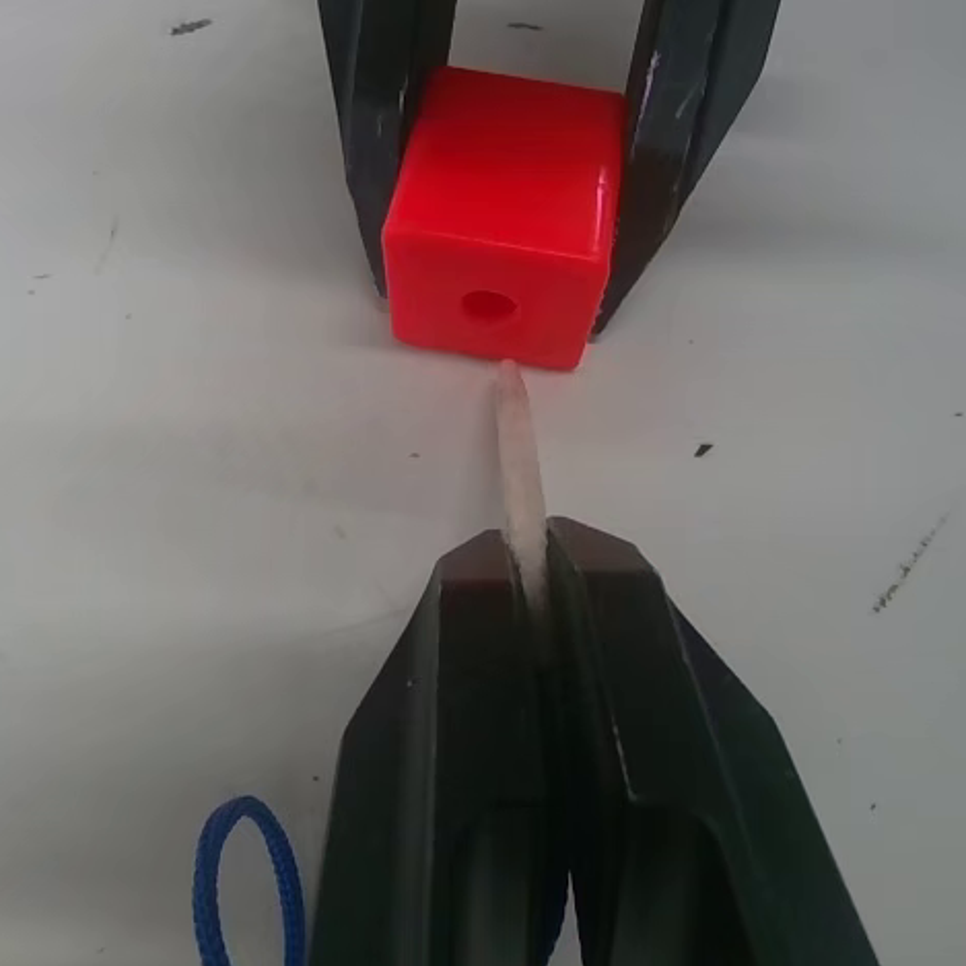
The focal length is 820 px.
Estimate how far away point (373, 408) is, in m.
0.122
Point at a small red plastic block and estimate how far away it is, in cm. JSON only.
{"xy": [499, 231], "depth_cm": 10.1}
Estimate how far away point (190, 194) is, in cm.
13.7
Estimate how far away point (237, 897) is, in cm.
9.9
